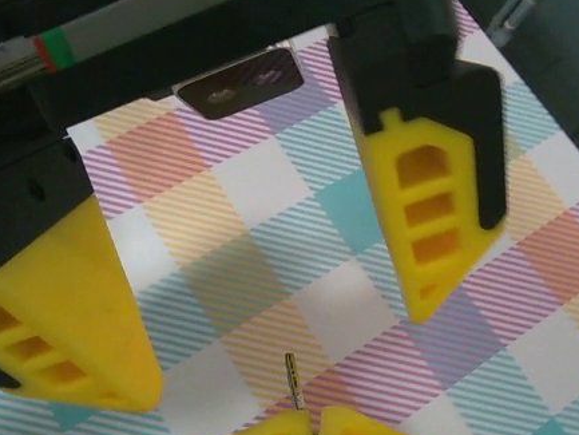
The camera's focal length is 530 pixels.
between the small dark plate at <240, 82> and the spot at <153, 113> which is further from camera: Looks like the spot at <153, 113>.
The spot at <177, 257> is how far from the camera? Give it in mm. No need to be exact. That's 578 mm.
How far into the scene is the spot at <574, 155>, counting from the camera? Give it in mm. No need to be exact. Close to 667 mm.
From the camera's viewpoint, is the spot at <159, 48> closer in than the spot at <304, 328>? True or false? true
